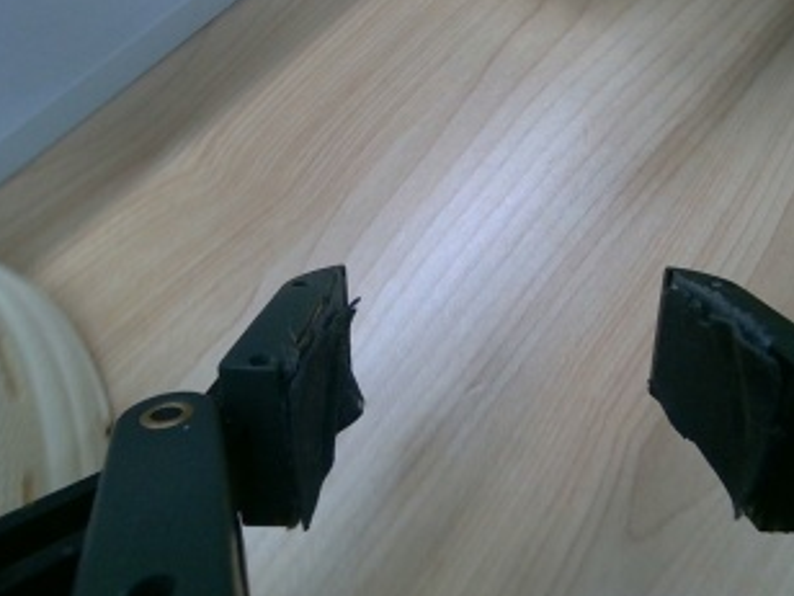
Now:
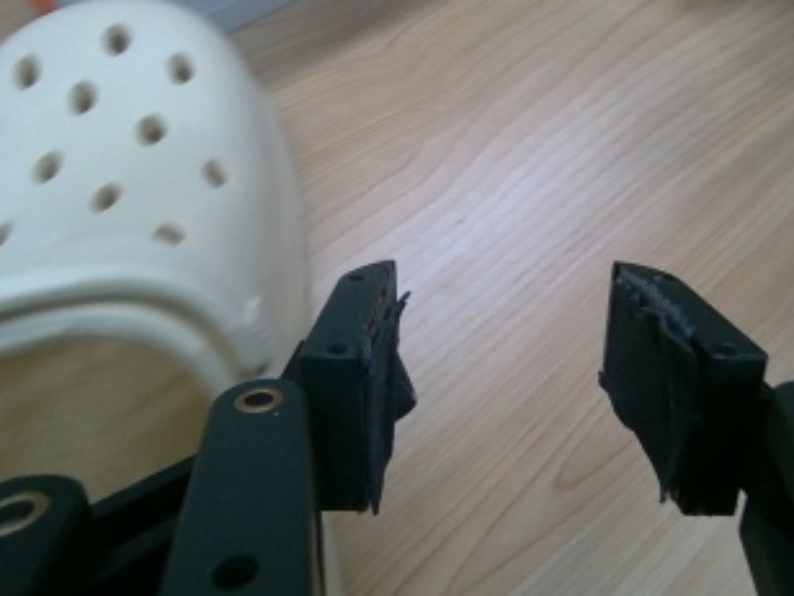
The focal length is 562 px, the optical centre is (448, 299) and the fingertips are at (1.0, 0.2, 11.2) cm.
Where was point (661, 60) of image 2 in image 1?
[557, 87]
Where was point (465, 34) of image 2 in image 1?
[302, 114]
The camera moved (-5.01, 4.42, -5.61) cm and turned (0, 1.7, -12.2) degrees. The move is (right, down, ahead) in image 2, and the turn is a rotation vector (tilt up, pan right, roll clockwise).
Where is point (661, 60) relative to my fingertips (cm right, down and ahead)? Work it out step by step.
Match in image 1: (557, 87)
Lens distortion: small
With the camera's turn undone = (557, 87) rotated by (0, -1.7, 12.2) degrees = (582, 114)
Shift in x = 582 - 661 = -79 px
Pixels from centre = 582 - 448 = 134 px
Depth = (focal length * move right - pixels from centre * move ahead) / shift = (562 * (-5.01) - 134 * (-5.61)) / (-79) = (-2815.62 - (-751.74)) / (-79) = -2063.88 / (-79) = 26.1 cm
Right of the camera = (x - centre x) * depth / focal length = (661 - 448) * 26.1 / 562 = 9.9 cm
Down from the camera = (y - centre y) * depth / focal length = (60 - 299) * 26.1 / 562 = -11.1 cm
From the fingertips = (right, down, depth) - fingertips = (9.9, -11.1, 26.1) - (1.0, 0.2, 11.2) = (8.9, -11.3, 14.9) cm
Between the fingers? no
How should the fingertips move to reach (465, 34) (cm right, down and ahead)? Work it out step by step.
Match in image 1: (302, 114)
Lens distortion: small
With the camera's turn undone = (302, 114) rotated by (0, -1.7, 12.2) degrees = (327, 84)
Shift in x = 327 - 465 = -138 px
Pixels from centre = 327 - 448 = -121 px
Depth = (focal length * move right - pixels from centre * move ahead) / shift = (562 * (-5.01) - (-121) * (-5.61)) / (-138) = (-2815.62 - 678.81) / (-138) = -3494.43 / (-138) = 25.3 cm
Right of the camera = (x - centre x) * depth / focal length = (465 - 448) * 25.3 / 562 = 0.8 cm
Down from the camera = (y - centre y) * depth / focal length = (34 - 299) * 25.3 / 562 = -11.9 cm
From the fingertips = (right, down, depth) - fingertips = (0.8, -11.9, 25.3) - (1.0, 0.2, 11.2) = (-0.2, -12.1, 14.1) cm
Between the fingers? no
